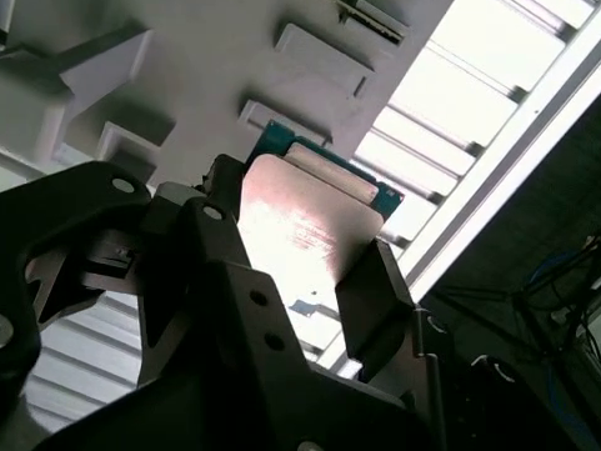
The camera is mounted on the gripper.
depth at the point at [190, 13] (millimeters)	283
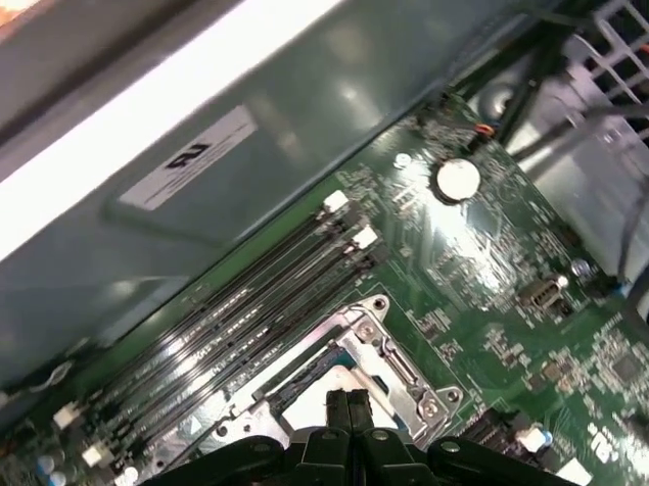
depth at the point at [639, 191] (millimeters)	214
